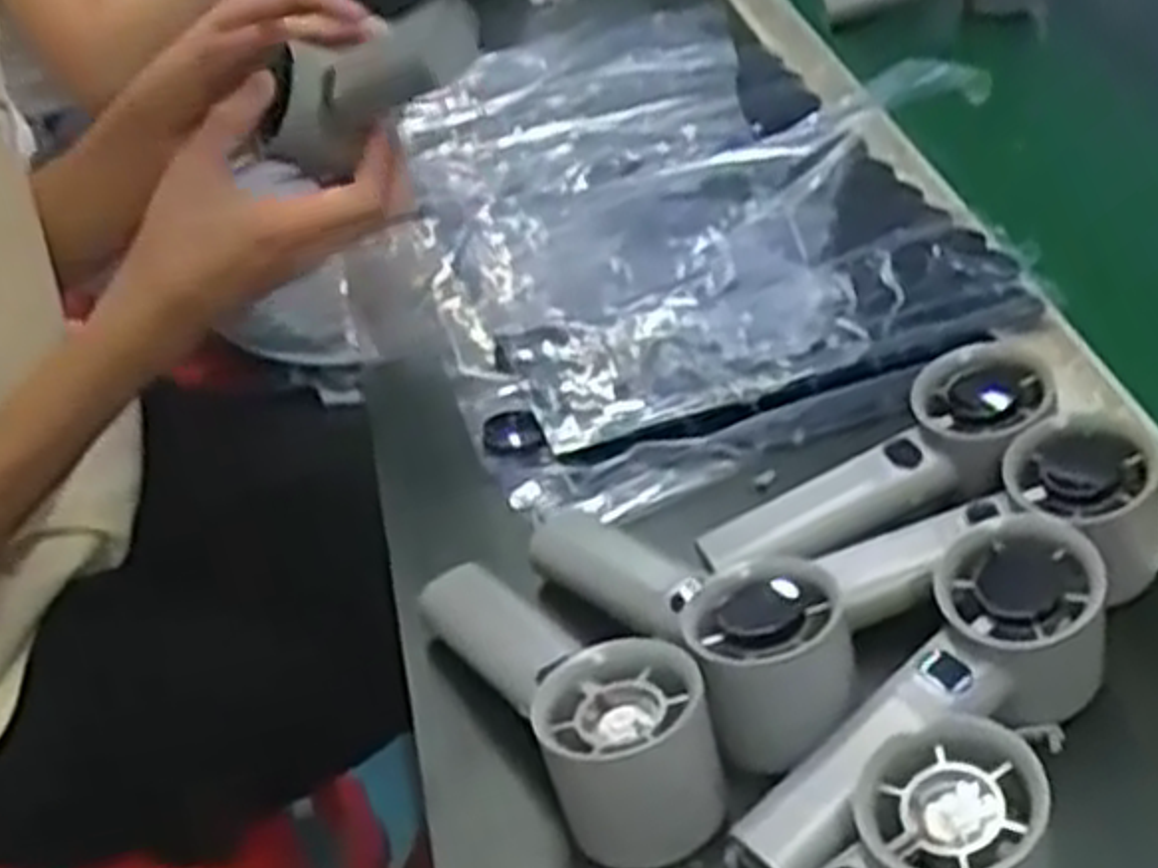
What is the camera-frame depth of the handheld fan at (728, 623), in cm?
53.2
